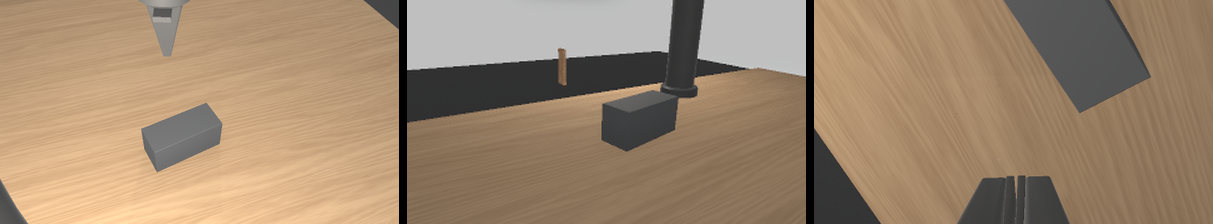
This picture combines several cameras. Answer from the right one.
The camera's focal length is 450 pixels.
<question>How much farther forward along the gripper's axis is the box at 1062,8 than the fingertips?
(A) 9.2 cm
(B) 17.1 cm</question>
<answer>(B)</answer>
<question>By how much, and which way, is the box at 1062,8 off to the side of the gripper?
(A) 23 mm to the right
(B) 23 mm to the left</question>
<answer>(A)</answer>
